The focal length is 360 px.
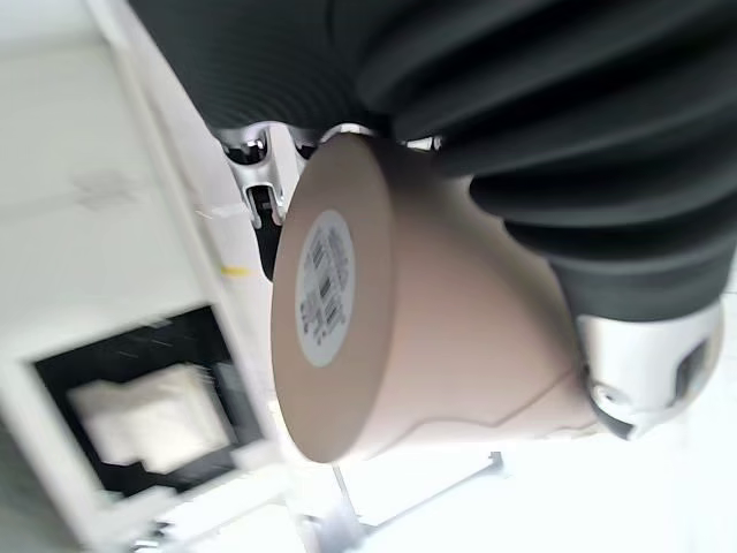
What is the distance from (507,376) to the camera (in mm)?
84

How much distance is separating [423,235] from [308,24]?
4.1 cm

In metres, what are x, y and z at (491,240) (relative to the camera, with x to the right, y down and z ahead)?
(0.027, -0.013, 0.081)

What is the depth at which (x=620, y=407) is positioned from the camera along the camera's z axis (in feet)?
0.284

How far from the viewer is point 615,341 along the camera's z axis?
0.077 metres

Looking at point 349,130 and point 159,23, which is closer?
point 159,23

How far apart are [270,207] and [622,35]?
12.5cm

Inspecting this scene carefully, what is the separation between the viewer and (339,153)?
0.283 ft

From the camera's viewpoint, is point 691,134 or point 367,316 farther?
point 367,316

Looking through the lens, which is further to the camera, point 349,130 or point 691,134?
point 349,130

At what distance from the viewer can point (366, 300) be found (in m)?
0.076

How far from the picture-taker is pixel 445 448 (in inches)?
3.35

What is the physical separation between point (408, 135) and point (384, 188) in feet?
0.036

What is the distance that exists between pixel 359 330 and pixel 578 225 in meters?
0.046

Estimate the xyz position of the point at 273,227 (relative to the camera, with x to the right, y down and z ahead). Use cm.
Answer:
(-4.1, -2.8, 14.7)

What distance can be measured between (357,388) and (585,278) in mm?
51

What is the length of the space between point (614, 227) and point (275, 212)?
0.396ft

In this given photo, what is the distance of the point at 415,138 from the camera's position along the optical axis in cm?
6.7

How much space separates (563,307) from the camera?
0.088 metres

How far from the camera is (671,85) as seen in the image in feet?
0.147

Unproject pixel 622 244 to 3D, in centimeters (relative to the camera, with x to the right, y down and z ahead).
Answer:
(4.2, -0.9, 6.0)
